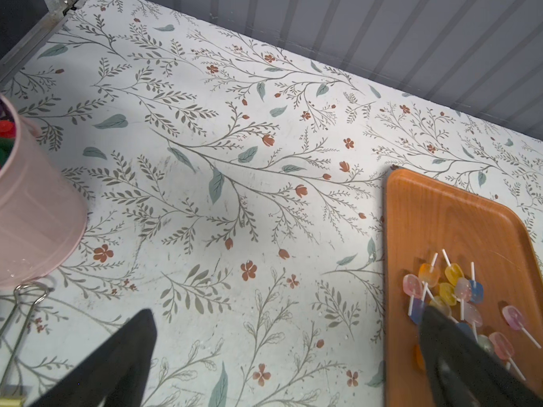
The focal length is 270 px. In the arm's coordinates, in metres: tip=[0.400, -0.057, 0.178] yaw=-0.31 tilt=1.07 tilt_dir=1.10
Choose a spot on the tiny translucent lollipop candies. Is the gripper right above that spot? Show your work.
Tiny translucent lollipop candies: at (452, 294)
Where the gripper would land: (231, 339)
Offset right in the picture: about 0.234 m
Offset up in the picture: about 0.040 m
Picture right, in the arm's axes = (cos(yaw), sin(yaw)) = (cos(-0.31), sin(-0.31)) = (0.952, -0.305)
Picture up, in the arm's axes = (-sin(yaw), cos(yaw)) = (0.305, 0.952)
Move = offset right * picture right + offset up * picture up = 0.234 * (0.952, -0.305) + 0.040 * (0.305, 0.952) = (0.235, -0.033) m
New position = tip + move = (0.400, -0.057) + (0.235, -0.033) = (0.635, -0.090) m
Distance to move = sqrt(0.235^2 + (-0.033)^2) = 0.237 m
Lined up (within 0.02 m)? 0.237 >= 0.02, so no
